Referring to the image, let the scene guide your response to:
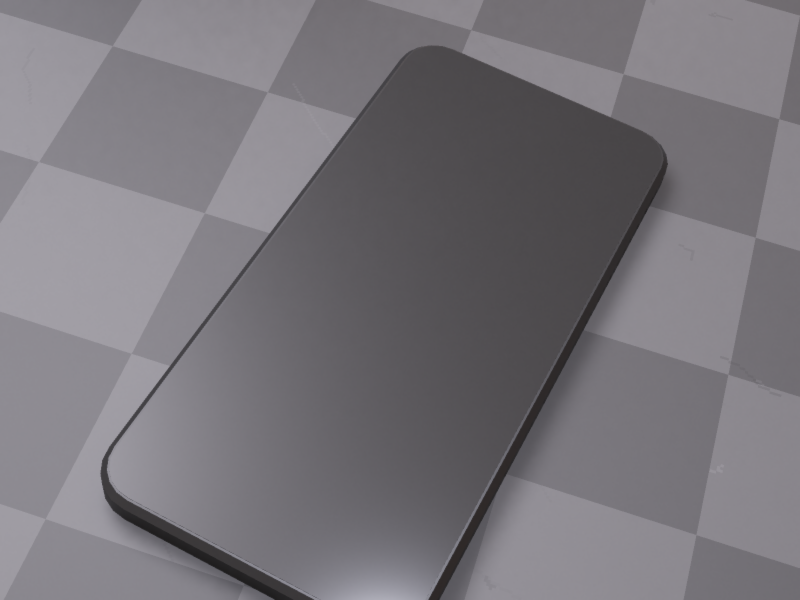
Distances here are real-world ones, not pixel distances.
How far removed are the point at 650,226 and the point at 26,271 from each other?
15.6 centimetres

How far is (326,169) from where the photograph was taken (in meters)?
0.34

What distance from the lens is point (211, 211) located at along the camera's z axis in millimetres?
343

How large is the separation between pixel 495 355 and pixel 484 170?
0.183 feet

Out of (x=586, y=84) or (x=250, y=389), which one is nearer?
(x=250, y=389)

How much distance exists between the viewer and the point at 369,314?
319mm

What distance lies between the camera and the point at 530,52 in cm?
38.7

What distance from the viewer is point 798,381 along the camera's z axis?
330mm

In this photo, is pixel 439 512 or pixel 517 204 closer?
pixel 439 512

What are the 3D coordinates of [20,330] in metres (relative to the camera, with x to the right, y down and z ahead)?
(-0.088, 0.007, 0.317)

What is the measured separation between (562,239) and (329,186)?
5.9 centimetres

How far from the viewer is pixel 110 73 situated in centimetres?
36.7

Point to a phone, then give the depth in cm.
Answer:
[389, 339], 31.6 cm

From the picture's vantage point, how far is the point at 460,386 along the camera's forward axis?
1.018 ft

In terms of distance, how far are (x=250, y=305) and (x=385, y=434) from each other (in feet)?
0.15

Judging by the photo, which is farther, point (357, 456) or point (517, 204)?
point (517, 204)

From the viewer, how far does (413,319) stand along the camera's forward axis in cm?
32.0

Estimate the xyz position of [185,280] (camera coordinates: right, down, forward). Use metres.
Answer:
(-0.051, -0.005, 0.330)
